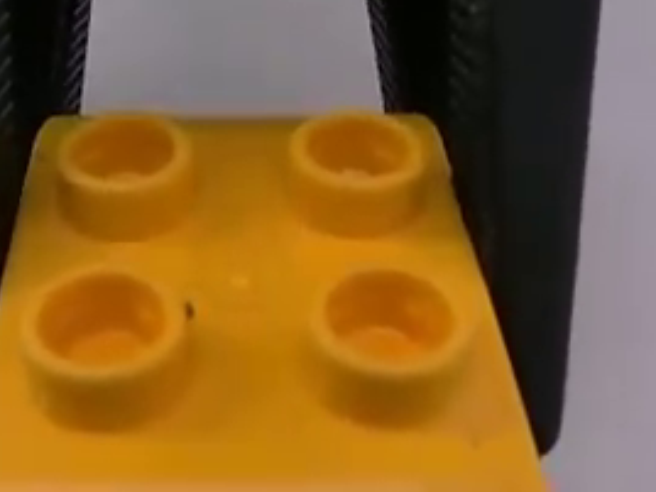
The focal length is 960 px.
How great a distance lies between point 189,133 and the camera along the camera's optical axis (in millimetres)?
83

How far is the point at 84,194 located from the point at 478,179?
0.101 feet

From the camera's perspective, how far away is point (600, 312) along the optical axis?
14.6 cm

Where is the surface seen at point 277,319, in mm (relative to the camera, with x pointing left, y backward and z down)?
(4, -67, 5)

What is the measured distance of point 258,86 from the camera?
7.24 inches

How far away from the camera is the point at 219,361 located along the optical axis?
2.49 inches

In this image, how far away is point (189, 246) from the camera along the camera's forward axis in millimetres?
72

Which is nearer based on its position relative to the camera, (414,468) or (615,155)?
(414,468)

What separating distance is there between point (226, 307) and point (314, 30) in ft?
0.466

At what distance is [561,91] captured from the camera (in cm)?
7.7

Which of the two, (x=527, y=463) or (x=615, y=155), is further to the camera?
(x=615, y=155)

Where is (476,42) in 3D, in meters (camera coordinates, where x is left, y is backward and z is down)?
(-0.011, -0.075, -0.016)

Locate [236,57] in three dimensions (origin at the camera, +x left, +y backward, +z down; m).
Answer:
(0.019, -0.191, -0.038)

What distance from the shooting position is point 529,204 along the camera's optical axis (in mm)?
78

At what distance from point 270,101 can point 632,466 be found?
0.302 feet

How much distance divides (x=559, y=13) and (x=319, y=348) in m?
0.034

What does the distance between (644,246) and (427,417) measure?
0.349 feet

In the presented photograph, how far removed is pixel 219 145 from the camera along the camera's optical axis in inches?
3.25

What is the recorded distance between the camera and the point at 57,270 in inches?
2.76

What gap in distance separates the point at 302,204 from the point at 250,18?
0.443 ft
